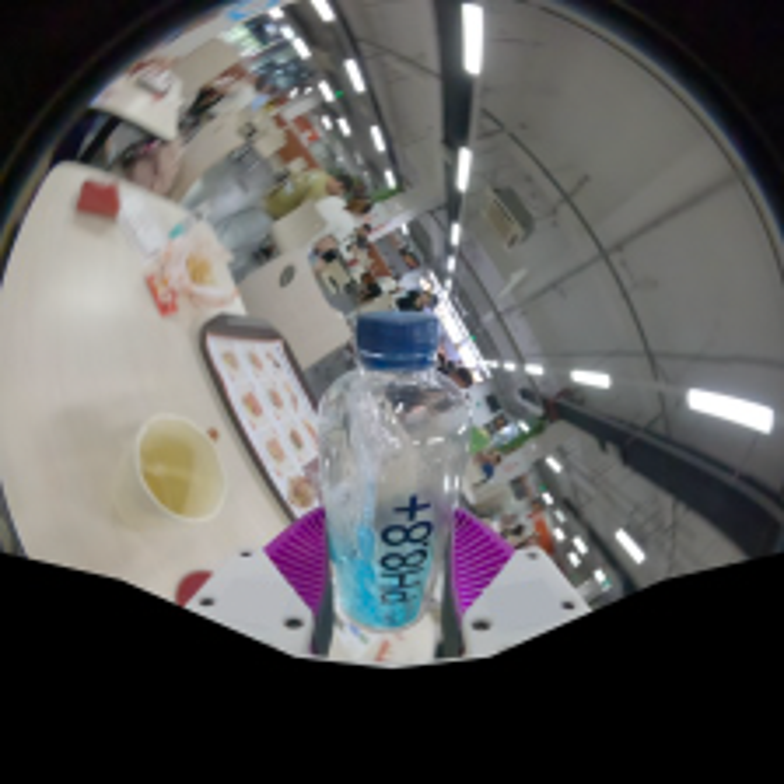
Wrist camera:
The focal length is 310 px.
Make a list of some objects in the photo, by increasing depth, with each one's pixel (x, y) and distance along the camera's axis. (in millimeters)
- red round object: [194, 582]; 209 mm
- red food packet: [166, 299]; 358 mm
- ceiling light: [593, 379]; 3409 mm

